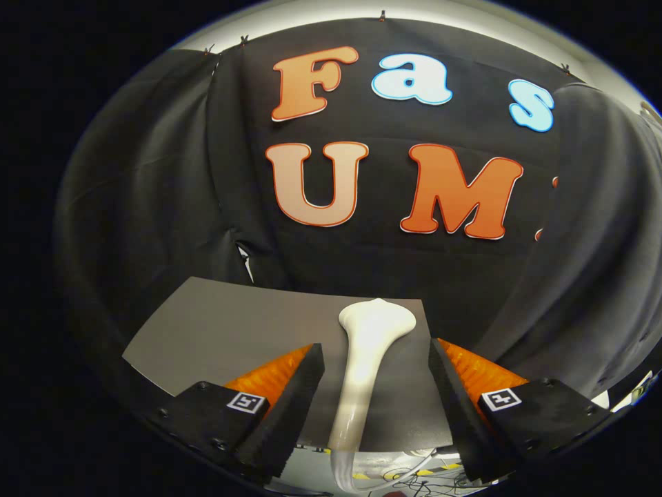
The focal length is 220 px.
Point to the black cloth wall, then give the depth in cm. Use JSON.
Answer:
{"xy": [358, 261], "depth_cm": 84.9}

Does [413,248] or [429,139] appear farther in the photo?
[413,248]

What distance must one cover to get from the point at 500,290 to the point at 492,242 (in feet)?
0.851

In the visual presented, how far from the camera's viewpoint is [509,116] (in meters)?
0.411

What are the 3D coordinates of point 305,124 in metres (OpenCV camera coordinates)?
(-0.109, -0.466, 0.626)

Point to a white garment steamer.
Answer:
(372,325)

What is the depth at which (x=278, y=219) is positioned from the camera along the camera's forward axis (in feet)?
2.867

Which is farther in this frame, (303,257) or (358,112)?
(303,257)

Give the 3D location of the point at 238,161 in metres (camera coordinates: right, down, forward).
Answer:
(-0.369, -0.368, 0.725)

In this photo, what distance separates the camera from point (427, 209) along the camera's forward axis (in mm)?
656

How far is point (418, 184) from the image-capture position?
0.631 metres

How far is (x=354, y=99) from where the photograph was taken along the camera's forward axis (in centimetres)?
54.4

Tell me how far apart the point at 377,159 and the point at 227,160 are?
21.75 inches

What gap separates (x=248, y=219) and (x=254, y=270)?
1.088ft

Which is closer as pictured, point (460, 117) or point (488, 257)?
point (460, 117)

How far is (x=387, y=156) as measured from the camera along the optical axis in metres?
0.626

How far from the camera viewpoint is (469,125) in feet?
1.593

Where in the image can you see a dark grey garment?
(620,241)

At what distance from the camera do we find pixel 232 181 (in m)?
0.763

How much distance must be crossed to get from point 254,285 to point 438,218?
943 mm
